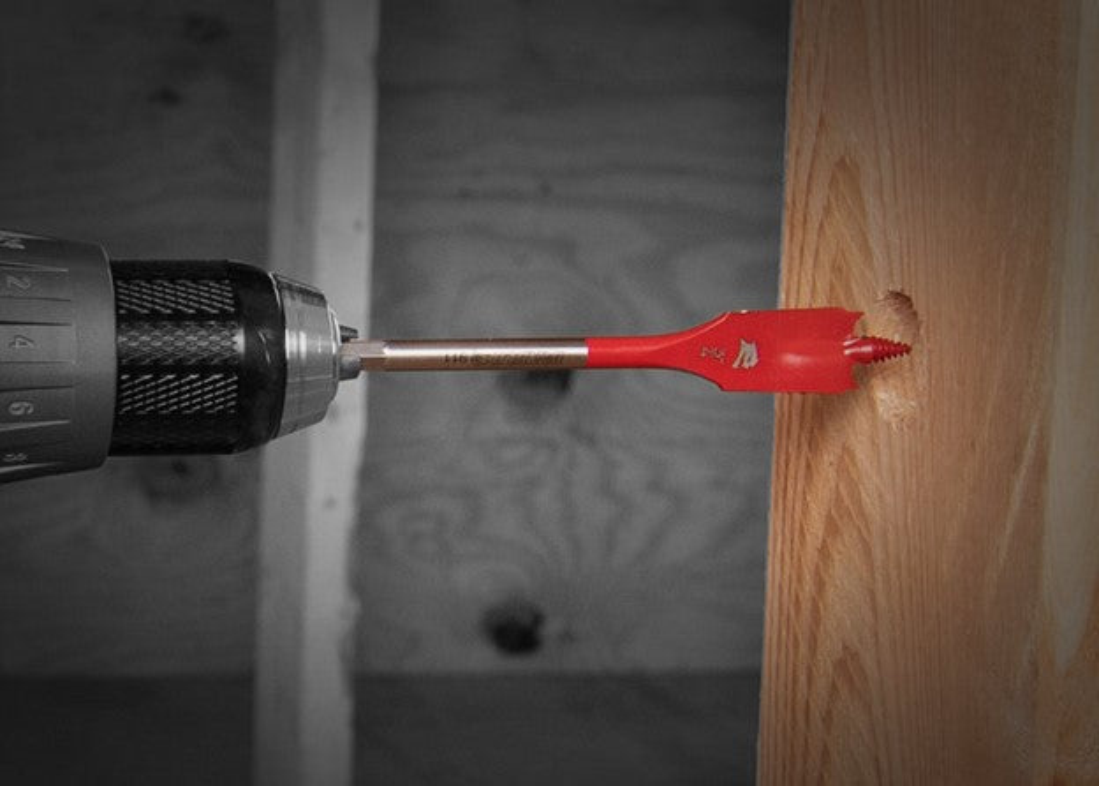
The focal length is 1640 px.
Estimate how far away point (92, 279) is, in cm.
36.2
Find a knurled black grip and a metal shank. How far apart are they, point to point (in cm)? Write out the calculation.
Knurled black grip: pixel (196, 356), depth: about 36.8 cm
Metal shank: pixel (469, 355), depth: about 38.5 cm
Difference across the image: about 6.0 cm
Depth difference = 38.5 - 36.8 = 1.7 cm
Distance = sqrt(difference across the image^2 + depth difference^2) = sqrt(6.0^2 + 1.7^2) = 6.2 cm
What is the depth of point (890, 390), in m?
0.341
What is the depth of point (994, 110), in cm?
30.6
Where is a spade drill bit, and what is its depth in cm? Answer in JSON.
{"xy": [684, 351], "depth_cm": 38.3}
